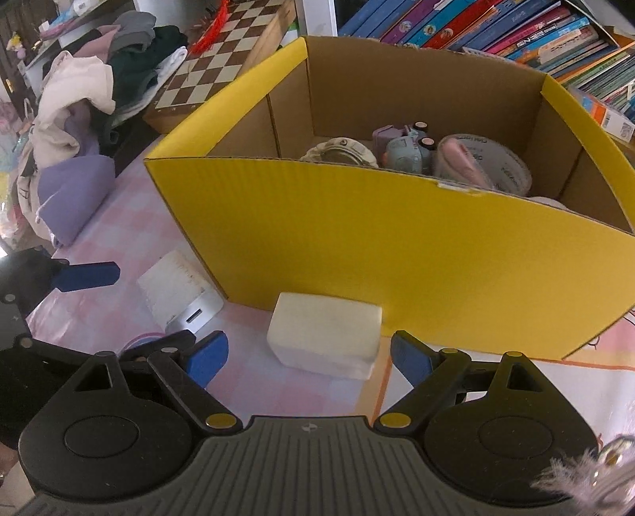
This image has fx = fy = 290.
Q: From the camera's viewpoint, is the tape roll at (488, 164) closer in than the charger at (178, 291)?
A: No
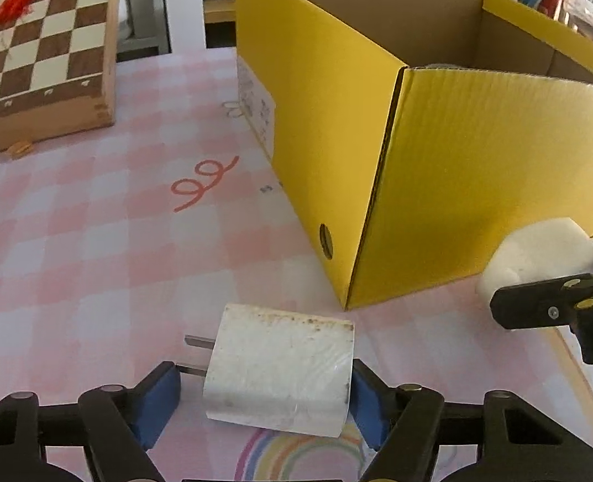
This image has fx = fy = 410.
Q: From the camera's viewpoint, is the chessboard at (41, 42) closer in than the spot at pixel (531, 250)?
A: No
